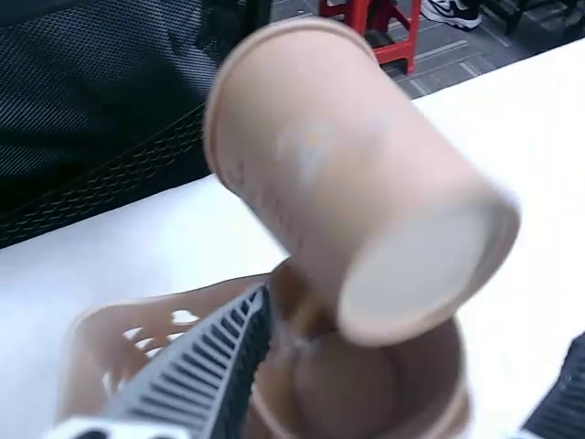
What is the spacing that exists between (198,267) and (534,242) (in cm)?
24.8

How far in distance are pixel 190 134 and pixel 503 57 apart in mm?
1372

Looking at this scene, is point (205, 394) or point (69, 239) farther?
point (69, 239)

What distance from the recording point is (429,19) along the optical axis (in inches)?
56.99

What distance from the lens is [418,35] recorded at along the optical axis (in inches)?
56.01

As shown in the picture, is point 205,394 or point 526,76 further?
point 526,76

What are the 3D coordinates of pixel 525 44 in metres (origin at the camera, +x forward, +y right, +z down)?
(1.397, 0.811, -0.571)

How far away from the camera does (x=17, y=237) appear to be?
318 millimetres

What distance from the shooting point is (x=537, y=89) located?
14.62 inches

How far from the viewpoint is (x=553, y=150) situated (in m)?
0.34

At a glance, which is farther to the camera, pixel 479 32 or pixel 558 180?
pixel 479 32

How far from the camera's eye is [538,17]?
57.32 inches

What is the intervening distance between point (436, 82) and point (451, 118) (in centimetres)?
108.0

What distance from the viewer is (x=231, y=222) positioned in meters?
0.32

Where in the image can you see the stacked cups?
[356,384]

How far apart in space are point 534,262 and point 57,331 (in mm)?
340

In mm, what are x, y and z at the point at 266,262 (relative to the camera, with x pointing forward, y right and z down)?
(302, -12, 35)

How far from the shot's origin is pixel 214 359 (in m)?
0.10
